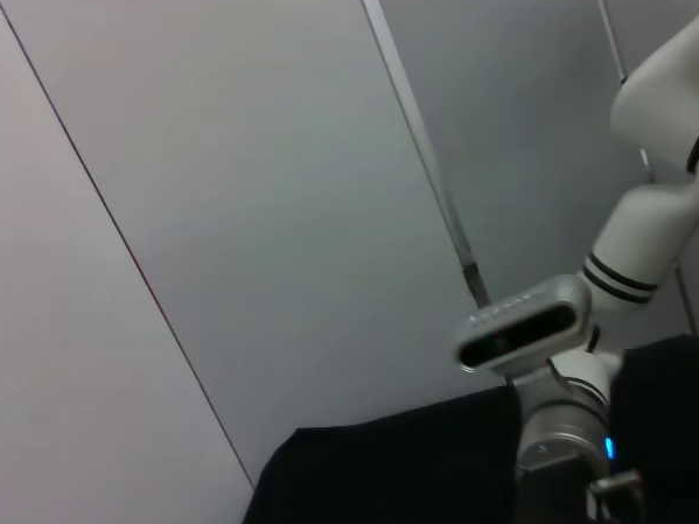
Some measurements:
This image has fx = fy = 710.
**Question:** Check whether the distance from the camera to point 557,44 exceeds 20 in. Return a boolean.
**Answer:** true

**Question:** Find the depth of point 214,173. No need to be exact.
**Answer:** 34 in

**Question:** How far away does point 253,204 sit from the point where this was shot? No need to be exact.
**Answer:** 35 in

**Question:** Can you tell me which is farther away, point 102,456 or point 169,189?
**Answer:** point 169,189

